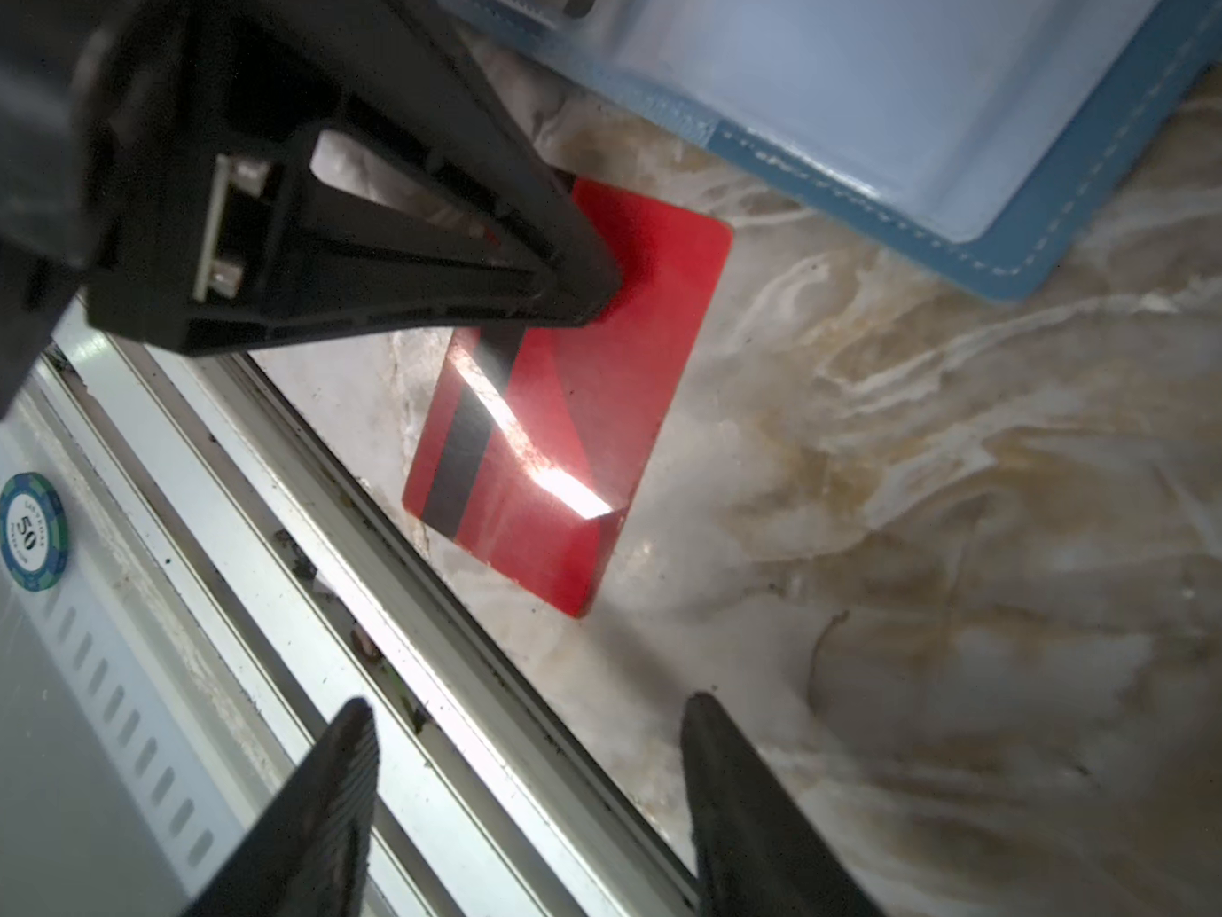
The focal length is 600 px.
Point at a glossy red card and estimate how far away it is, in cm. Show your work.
Position in the image: (546, 413)
Opposite edges: (451, 342), (661, 424)
Size in pixels = √((661 - 451)² + (424 - 342)²) = 225 px
Actual size ≈ 5.3 cm
Distance = focal length × actual size / size in pixels = 600 × 5.3 / 225 = 14.1 cm
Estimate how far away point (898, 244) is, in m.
0.10
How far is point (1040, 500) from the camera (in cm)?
9.8
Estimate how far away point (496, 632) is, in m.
0.14
